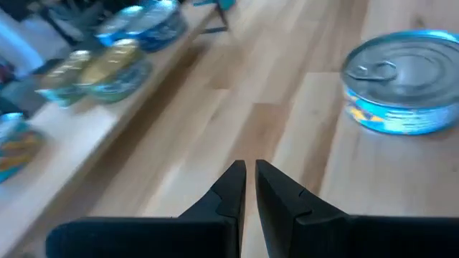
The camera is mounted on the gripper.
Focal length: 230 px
**Question:** If the camera turned away from the blue-labelled tin at 110,31 by mistake, from which edge of the view would the blue-labelled tin at 110,31 leave, right or left?
**Answer:** Left

**Question:** Suppose a sheet of paper hides the photo's left half. Would most of the gold tin at 113,75 be hidden?
**Answer:** Yes

**Question:** If only the right half of the picture were blacked out, would the gold tin at 113,75 be mostly blacked out too?
**Answer:** No

